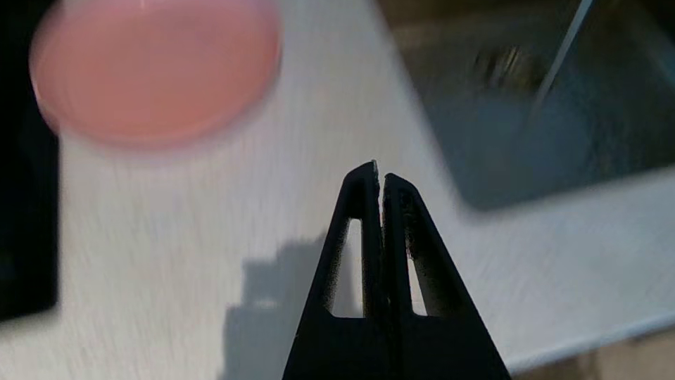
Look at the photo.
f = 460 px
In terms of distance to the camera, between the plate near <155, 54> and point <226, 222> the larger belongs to the plate near <155, 54>.
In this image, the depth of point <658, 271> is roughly 0.310 metres.
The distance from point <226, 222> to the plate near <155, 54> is 0.180 metres.
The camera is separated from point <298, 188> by 0.334 metres.
